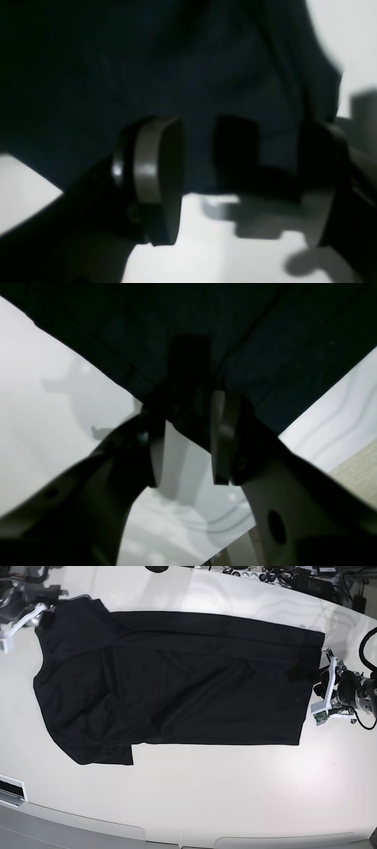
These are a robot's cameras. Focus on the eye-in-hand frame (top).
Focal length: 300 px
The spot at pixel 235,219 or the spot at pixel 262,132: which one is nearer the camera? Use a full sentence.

Of the spot at pixel 235,219 and the spot at pixel 262,132, the camera is closer to the spot at pixel 262,132.

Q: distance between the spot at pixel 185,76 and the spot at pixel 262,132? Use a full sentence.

The 3D distance between the spot at pixel 185,76 and the spot at pixel 262,132 comes to 0.056 meters.

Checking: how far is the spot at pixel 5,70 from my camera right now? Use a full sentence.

The estimated depth of the spot at pixel 5,70 from the camera is 0.211 meters.

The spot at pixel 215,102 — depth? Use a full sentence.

The distance from the camera to the spot at pixel 215,102 is 0.168 meters.

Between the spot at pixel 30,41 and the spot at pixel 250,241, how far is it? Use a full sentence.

The 3D distance between the spot at pixel 250,241 and the spot at pixel 30,41 comes to 0.189 meters.

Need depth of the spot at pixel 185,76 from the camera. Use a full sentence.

In this image, the depth of the spot at pixel 185,76 is roughly 0.180 meters.

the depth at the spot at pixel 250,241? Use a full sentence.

Seen from the camera, the spot at pixel 250,241 lies at a depth of 0.200 meters.

